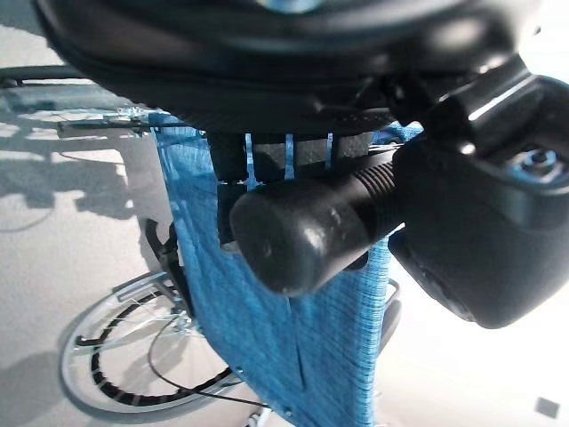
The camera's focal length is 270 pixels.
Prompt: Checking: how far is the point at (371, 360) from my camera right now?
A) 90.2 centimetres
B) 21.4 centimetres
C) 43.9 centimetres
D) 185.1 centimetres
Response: B

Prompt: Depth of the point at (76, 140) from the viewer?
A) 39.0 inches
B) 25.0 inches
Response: B

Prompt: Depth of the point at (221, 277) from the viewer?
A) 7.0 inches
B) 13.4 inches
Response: B

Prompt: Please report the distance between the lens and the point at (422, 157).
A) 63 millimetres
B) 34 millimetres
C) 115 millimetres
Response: A

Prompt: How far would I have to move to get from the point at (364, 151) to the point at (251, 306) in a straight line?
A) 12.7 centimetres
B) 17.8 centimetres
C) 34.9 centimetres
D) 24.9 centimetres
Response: D

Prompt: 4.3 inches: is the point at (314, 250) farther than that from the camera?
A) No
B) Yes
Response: A

